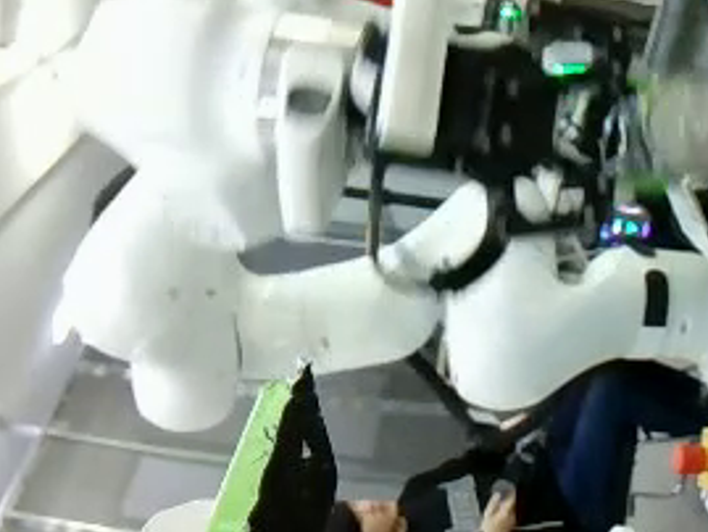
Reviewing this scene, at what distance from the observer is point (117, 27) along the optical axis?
1.842ft

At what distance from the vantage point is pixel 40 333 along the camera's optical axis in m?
4.602

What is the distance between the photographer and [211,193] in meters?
0.578

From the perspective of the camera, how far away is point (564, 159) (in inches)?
19.85

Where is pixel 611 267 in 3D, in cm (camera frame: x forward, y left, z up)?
(90.4, -24.8, -0.3)

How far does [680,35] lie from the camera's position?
877 millimetres

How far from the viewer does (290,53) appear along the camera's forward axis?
50.3 cm

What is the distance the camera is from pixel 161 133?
0.560 meters

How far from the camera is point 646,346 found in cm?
91.8

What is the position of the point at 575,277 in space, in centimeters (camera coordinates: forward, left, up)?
(90.4, -21.0, -1.3)

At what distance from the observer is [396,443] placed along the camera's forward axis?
4.273 metres

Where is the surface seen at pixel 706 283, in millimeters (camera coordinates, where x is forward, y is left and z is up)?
(899, -344, -21)
